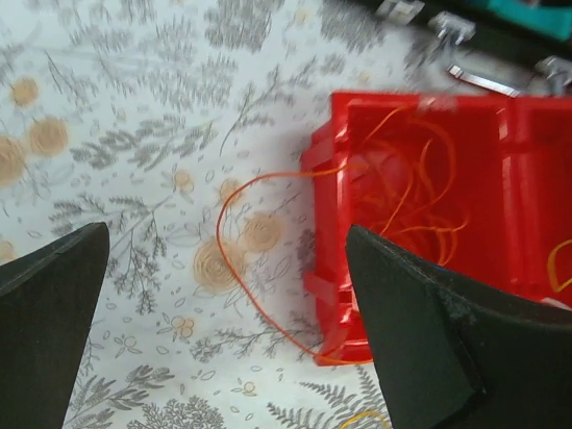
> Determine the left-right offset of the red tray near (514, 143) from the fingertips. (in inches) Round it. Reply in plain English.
The TCP must translate sideways to align with the red tray near (514, 143), by 7 in to the right.
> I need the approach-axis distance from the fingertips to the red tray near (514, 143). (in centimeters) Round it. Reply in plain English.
Ignoring sideways offset, the red tray near (514, 143) is ahead of the fingertips along the gripper's pointing direction by 10 cm.
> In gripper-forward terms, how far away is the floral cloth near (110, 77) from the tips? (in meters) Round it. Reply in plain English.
Along where the gripper points, the separation between its tips and the floral cloth near (110, 77) is 0.18 m.
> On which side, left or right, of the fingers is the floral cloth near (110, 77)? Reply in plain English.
With the gripper as reference, the floral cloth near (110, 77) sits to the left.
